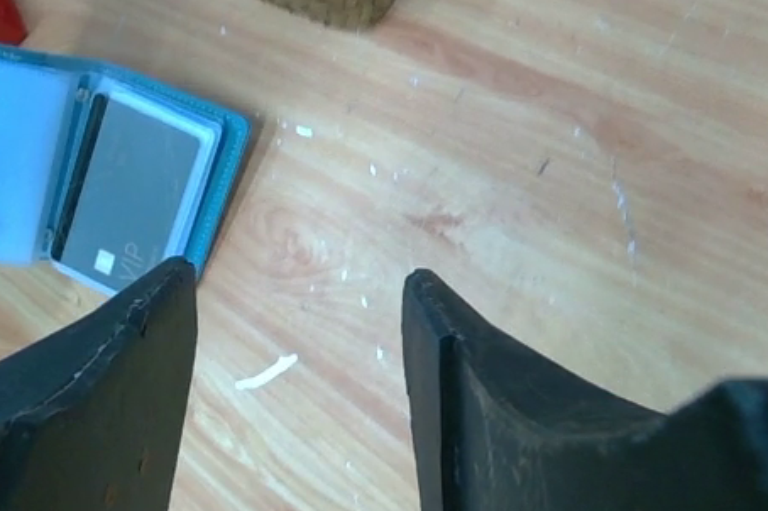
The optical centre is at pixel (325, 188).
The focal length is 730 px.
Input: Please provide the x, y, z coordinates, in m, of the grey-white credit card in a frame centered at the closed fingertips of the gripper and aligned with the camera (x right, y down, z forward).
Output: (-0.080, -0.016, 0.179)
